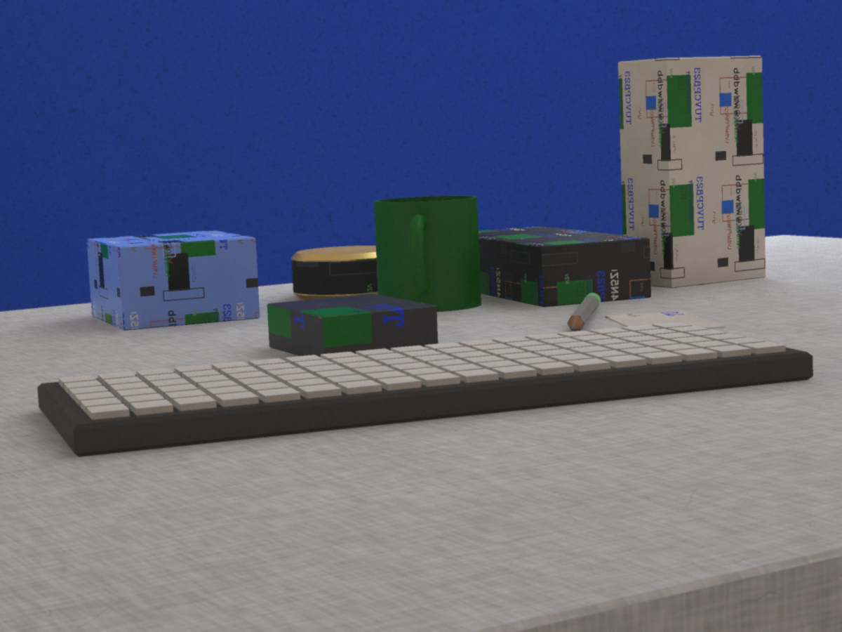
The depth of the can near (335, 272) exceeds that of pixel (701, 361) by 46 cm.
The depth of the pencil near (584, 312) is 105 cm.
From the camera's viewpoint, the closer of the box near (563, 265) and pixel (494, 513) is pixel (494, 513).
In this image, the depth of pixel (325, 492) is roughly 62 cm.
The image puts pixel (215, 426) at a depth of 72 cm.
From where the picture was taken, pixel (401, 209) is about 116 cm away.
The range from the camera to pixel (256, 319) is 117 cm.
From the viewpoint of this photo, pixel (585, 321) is 104 cm away.
